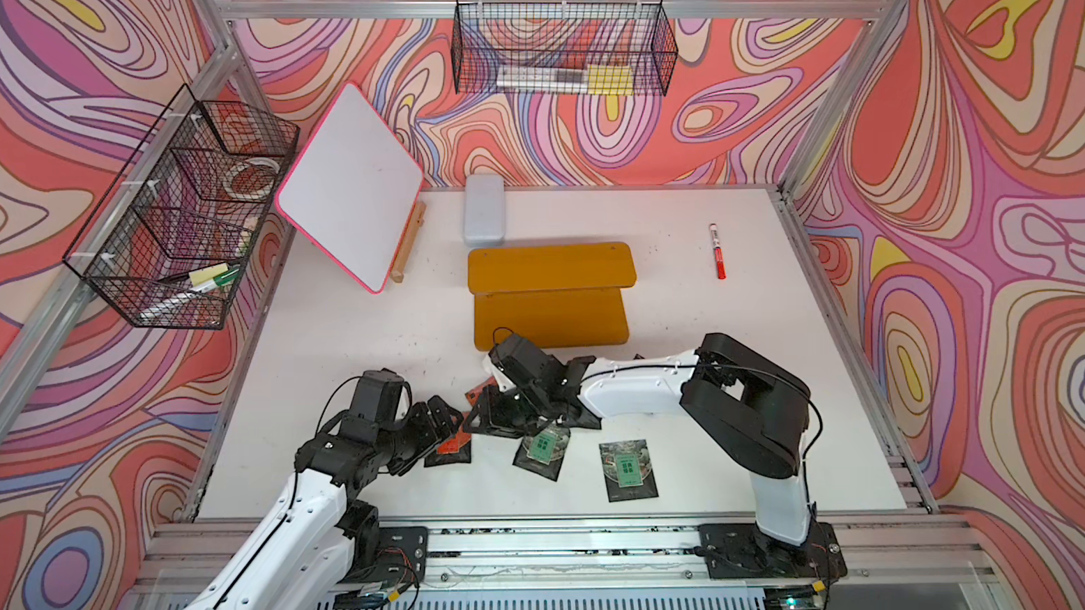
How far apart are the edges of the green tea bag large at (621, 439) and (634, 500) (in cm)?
9.0
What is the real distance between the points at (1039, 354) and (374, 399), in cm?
85.8
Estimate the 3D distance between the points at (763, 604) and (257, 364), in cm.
90.9
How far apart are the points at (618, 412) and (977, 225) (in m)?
0.60
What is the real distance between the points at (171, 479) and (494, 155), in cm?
84.6
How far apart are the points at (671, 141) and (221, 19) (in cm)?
92.4
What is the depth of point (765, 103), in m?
1.09
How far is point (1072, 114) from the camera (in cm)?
61.8
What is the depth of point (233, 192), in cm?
83.4
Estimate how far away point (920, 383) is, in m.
0.86
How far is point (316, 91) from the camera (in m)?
1.06
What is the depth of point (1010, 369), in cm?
69.8
